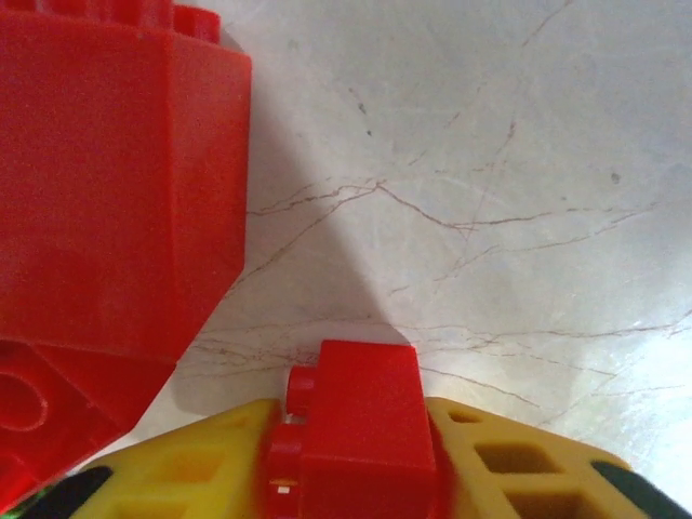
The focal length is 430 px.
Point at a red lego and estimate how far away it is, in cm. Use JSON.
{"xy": [359, 460], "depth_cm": 6.1}
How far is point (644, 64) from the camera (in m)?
0.065
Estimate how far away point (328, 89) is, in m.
0.070
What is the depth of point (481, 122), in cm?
7.0
